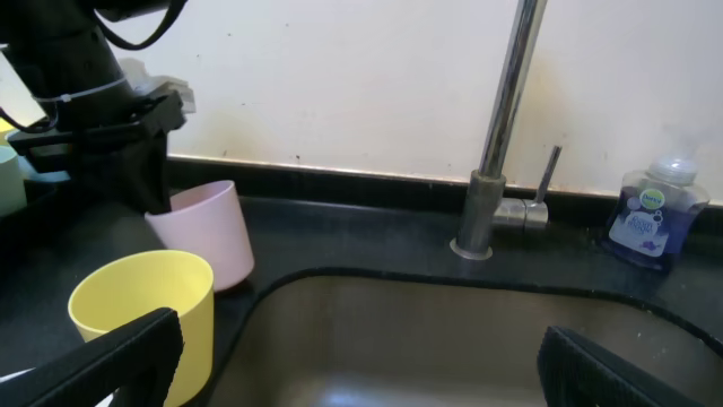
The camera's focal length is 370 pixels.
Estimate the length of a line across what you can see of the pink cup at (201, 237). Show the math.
Physical size ≈ 9.5 cm
Opposite edges: (186, 189), (218, 291)
Size in pixels = √((218 − 186)² + (291 − 189)²) = 107 px
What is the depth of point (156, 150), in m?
0.276
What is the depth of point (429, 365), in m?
0.388
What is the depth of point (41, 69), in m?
0.217
